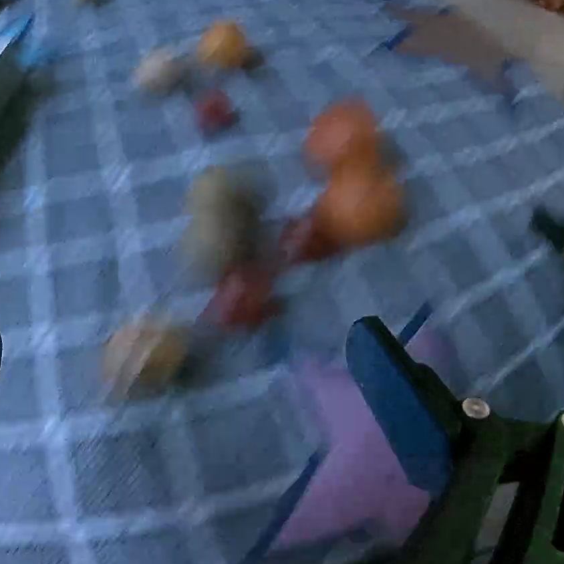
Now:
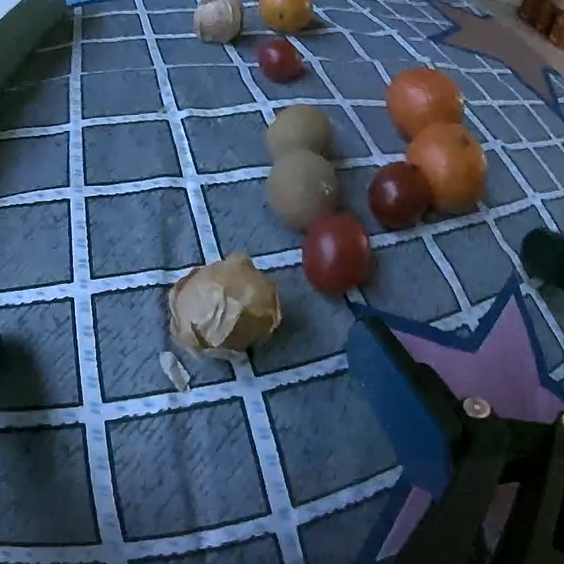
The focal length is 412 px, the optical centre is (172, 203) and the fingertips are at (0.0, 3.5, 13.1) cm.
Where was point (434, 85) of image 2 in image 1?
[354, 122]
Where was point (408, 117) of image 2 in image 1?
[325, 160]
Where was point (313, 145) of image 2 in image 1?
[227, 206]
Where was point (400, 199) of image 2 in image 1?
[309, 242]
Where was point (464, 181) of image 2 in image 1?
[374, 219]
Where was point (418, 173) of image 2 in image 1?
[329, 216]
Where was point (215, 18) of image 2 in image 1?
[150, 76]
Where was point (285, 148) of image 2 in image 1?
[203, 210]
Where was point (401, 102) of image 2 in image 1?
[318, 146]
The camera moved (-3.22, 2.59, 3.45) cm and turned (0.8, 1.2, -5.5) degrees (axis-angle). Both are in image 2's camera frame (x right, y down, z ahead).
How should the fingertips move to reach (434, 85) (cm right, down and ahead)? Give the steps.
Same point in image 1: (354, 122)
Lens distortion: too large to triangulate
Estimated depth ~ 15.5 cm
Right of the camera ~ 11.9 cm
Down from the camera ~ -5.4 cm
From the fingertips = (right, down, depth) - fingertips = (11.9, -5.4, 15.5) - (0.0, 3.5, 13.1) = (11.9, -8.9, 2.4) cm
Between the fingers? no
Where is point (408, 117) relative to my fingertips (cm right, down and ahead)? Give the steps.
Same point in image 1: (325, 160)
Lens distortion: too large to triangulate
Estimated depth ~ 16.4 cm
Right of the camera ~ 10.8 cm
Down from the camera ~ -3.9 cm
From the fingertips = (right, down, depth) - fingertips = (10.8, -3.9, 16.4) - (0.0, 3.5, 13.1) = (10.8, -7.4, 3.3) cm
Between the fingers? no
